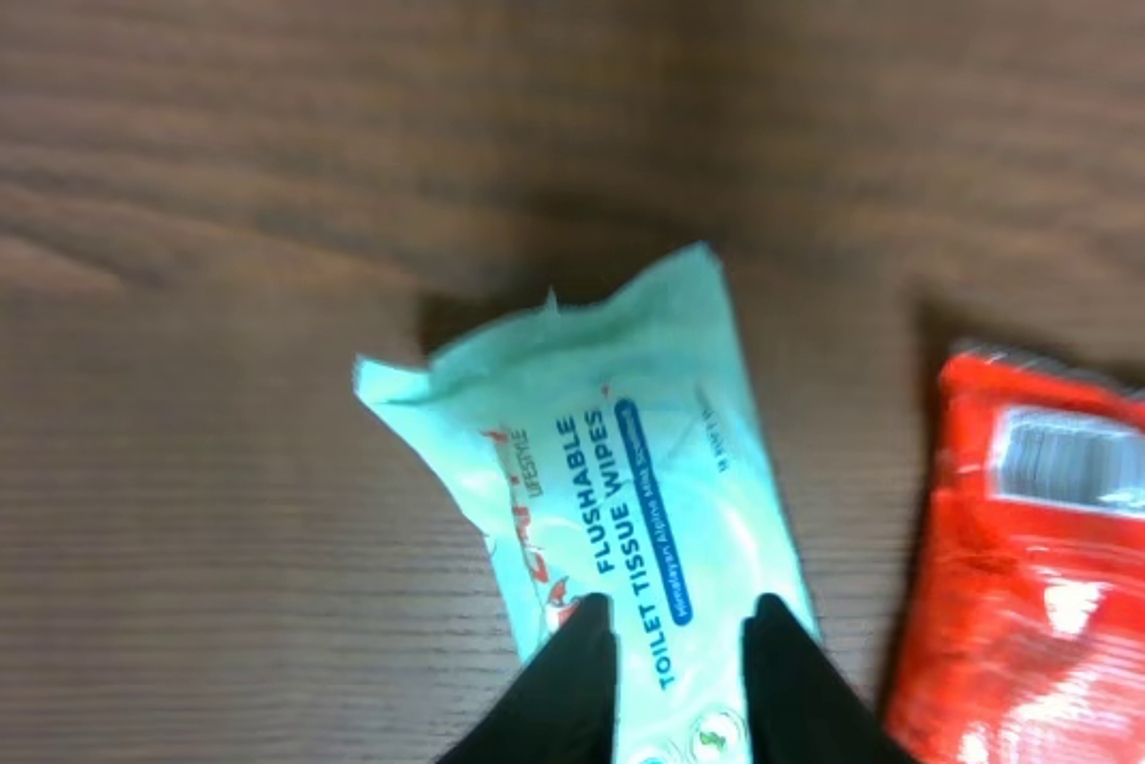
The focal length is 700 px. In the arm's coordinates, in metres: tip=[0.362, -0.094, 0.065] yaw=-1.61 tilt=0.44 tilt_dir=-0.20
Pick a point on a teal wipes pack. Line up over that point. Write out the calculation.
Teal wipes pack: pixel (555, 441)
Where the gripper would land: (645, 514)
Error right in the image ≈ -0.020 m
Error up in the image ≈ 0.021 m
Image right, in the arm's axes = (cos(yaw), sin(yaw)) = (cos(-1.61), sin(-1.61)) = (-0.039, -0.999)
Image up, in the arm's axes = (-sin(yaw), cos(yaw)) = (0.999, -0.039)
Move = error right × image right + error up × image up = -0.020 × (-0.039, -0.999) + 0.021 × (0.999, -0.039) = (0.022, 0.019) m
Target = tip + move = (0.362, -0.094) + (0.022, 0.019) = (0.384, -0.075) m
Distance to move = √(0.022² + 0.019²) = 0.029 m
Already lined up (within 0.02 m)? 0.029 ≥ 0.02, so no
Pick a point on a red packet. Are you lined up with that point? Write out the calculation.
Red packet: pixel (1131, 598)
Where the gripper would land: (645, 514)
Error right in the image ≈ 0.103 m
Error up in the image ≈ -0.012 m
Image right, in the arm's axes = (cos(yaw), sin(yaw)) = (cos(-1.61), sin(-1.61)) = (-0.039, -0.999)
Image up, in the arm's axes = (-sin(yaw), cos(yaw)) = (0.999, -0.039)
Move = error right × image right + error up × image up = 0.103 × (-0.039, -0.999) + (-0.012) × (0.999, -0.039) = (-0.016, -0.102) m
Target = tip + move = (0.362, -0.094) + (-0.016, -0.102) = (0.346, -0.196) m
Distance to move = √((-0.016)² + (-0.102)²) = 0.103 m
Lined up (within 0.02 m)? 0.103 ≥ 0.02, so no
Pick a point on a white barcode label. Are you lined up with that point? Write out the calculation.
White barcode label: pixel (1075, 461)
Where the gripper would land: (645, 514)
Error right in the image ≈ 0.094 m
Error up in the image ≈ 0.017 m
Image right, in the arm's axes = (cos(yaw), sin(yaw)) = (cos(-1.61), sin(-1.61)) = (-0.039, -0.999)
Image up, in the arm's axes = (-sin(yaw), cos(yaw)) = (0.999, -0.039)
Move = error right × image right + error up × image up = 0.094 × (-0.039, -0.999) + 0.017 × (0.999, -0.039) = (0.013, -0.095) m
Target = tip + move = (0.362, -0.094) + (0.013, -0.095) = (0.375, -0.189) m
Distance to move = √(0.013² + (-0.095)²) = 0.096 m
Lined up (within 0.02 m)? 0.096 ≥ 0.02, so no
